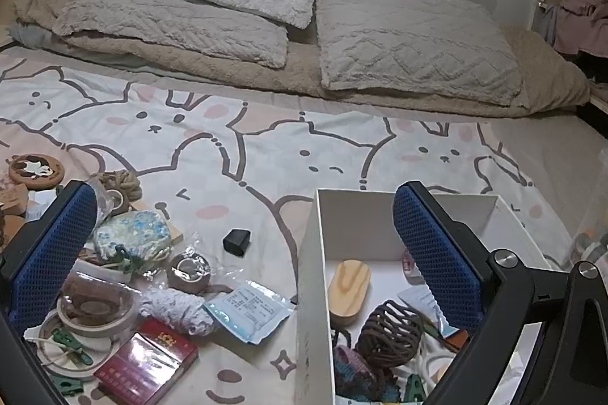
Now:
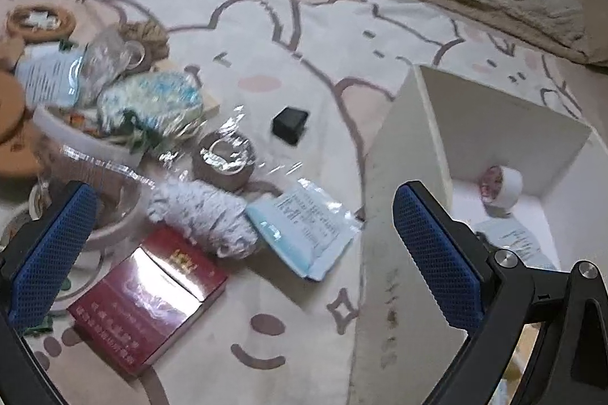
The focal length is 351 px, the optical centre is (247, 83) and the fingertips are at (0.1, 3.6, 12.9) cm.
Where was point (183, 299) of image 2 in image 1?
[168, 362]
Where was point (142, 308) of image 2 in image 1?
[143, 369]
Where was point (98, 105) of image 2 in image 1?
[94, 240]
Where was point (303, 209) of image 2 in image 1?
[246, 300]
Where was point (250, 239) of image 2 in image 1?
[208, 321]
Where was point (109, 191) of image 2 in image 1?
[112, 299]
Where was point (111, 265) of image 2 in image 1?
[119, 346]
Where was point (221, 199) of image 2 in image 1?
[186, 298]
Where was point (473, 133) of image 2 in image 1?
[381, 228]
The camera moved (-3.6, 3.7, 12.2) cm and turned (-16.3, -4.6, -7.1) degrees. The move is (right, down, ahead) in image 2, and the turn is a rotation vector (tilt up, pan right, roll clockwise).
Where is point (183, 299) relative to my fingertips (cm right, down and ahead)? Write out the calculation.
In image 1: (168, 362)
Lens distortion: too large to triangulate
Depth ~ 17.3 cm
Right of the camera ~ -3.7 cm
Down from the camera ~ 12.5 cm
Offset = (right, down, depth) - fingertips = (-3.7, 12.5, 17.3) - (0.1, 3.6, 12.9) = (-3.8, 8.9, 4.4) cm
Between the fingers? no
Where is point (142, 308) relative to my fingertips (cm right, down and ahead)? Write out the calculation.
In image 1: (143, 369)
Lens distortion: too large to triangulate
Depth ~ 16.3 cm
Right of the camera ~ -6.0 cm
Down from the camera ~ 12.8 cm
Offset = (right, down, depth) - fingertips = (-6.0, 12.8, 16.3) - (0.1, 3.6, 12.9) = (-6.1, 9.2, 3.4) cm
Between the fingers? no
